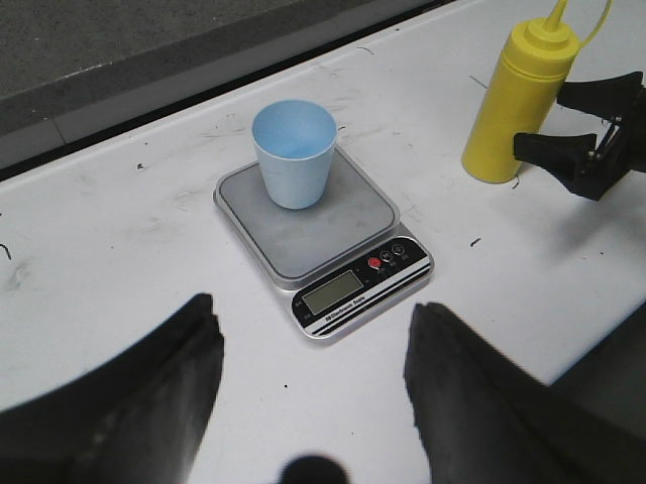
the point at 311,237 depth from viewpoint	45.9 cm
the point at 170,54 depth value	54.4 cm
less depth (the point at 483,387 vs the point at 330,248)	the point at 483,387
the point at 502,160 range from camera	52.8 cm
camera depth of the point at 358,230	46.7 cm
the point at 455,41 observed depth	72.1 cm
